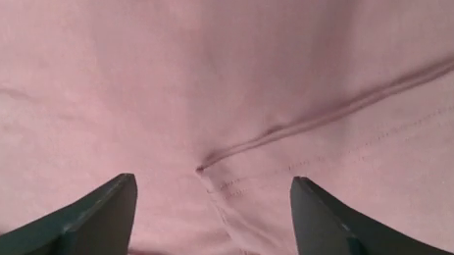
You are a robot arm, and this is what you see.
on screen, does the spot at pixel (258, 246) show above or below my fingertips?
In the image, the spot at pixel (258, 246) is below the fingertips.
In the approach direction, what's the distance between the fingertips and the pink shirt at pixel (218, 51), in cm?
Something like 6.8 centimetres.
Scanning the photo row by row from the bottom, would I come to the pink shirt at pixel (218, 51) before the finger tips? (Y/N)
N.
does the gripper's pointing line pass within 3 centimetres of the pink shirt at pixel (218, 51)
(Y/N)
Y
